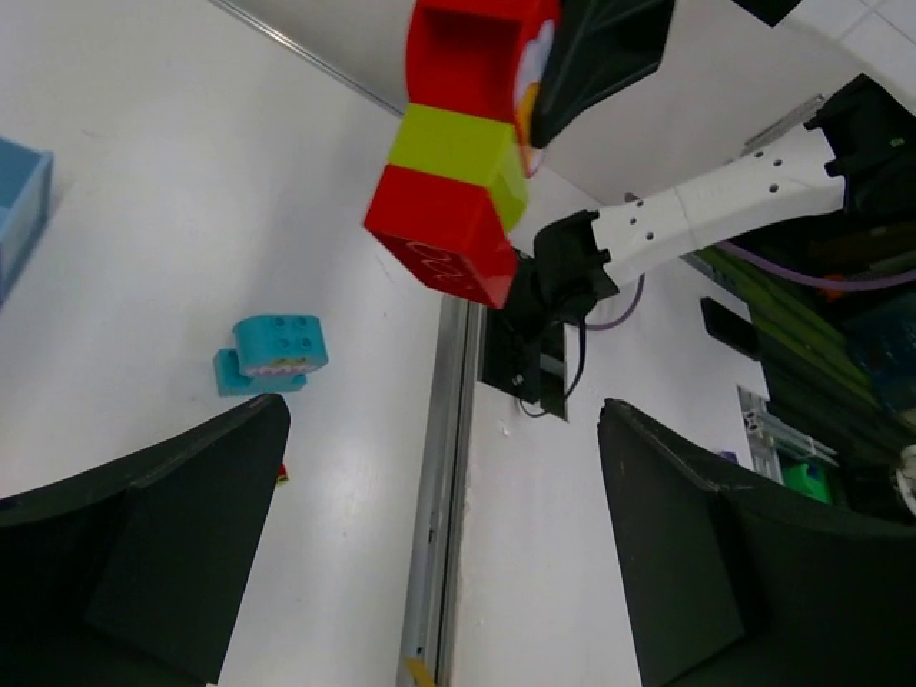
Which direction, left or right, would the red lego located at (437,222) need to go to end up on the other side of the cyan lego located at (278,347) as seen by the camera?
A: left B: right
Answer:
A
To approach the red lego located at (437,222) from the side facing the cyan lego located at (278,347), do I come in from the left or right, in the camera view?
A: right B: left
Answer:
B
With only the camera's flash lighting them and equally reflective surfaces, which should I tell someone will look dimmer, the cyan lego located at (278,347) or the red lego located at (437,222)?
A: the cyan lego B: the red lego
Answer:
A
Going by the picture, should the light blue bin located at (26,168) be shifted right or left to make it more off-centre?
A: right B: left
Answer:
B
